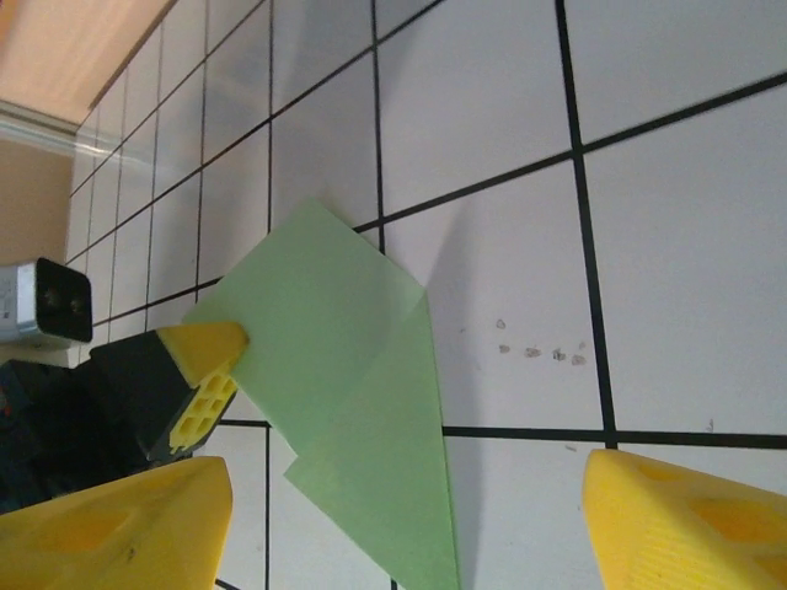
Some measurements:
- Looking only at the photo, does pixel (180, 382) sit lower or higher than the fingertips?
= higher
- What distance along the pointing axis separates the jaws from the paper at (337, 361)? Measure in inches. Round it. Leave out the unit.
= 5
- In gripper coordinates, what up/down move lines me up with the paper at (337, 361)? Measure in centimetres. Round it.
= 6 down
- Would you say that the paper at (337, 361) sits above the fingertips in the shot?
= yes
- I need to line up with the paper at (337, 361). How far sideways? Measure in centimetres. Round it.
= 3 to the left
